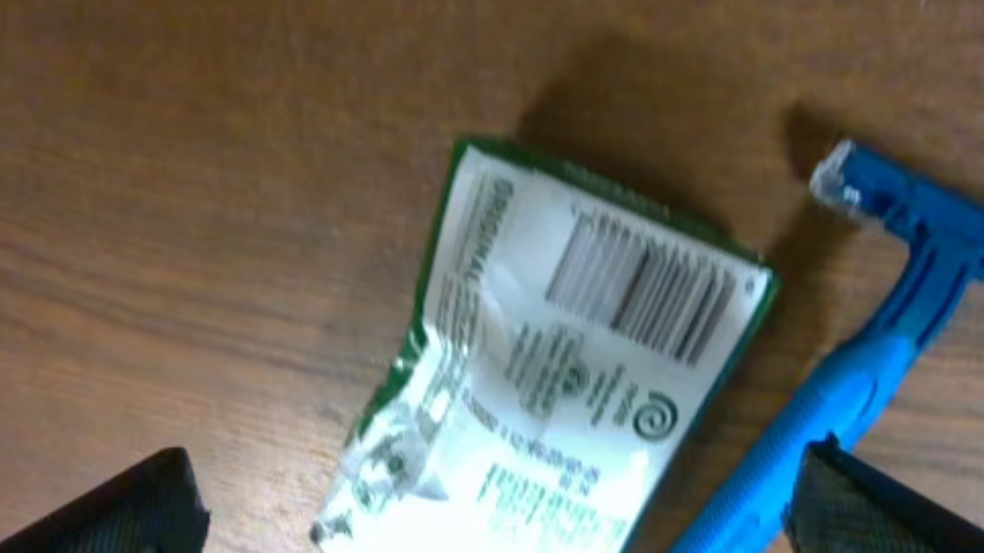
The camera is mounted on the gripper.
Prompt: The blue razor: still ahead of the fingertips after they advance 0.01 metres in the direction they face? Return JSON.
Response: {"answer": true}

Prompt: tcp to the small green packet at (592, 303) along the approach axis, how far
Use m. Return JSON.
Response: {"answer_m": 0.017}

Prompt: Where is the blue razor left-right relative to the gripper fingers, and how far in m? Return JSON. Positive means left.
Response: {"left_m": -0.074}

